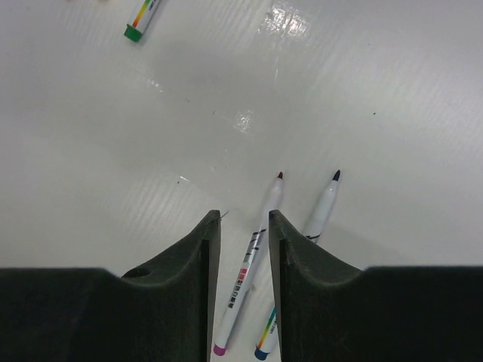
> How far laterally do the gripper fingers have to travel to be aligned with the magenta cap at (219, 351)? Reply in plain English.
Something like 1.8 cm to the left.
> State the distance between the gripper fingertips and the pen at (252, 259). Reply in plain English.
roughly 6.0 cm
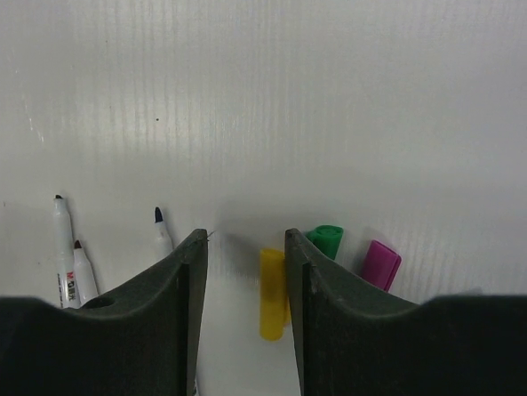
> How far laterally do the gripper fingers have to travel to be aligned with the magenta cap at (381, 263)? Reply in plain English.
Something like 5.5 cm to the right.
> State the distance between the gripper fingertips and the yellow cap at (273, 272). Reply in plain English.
roughly 2.0 cm
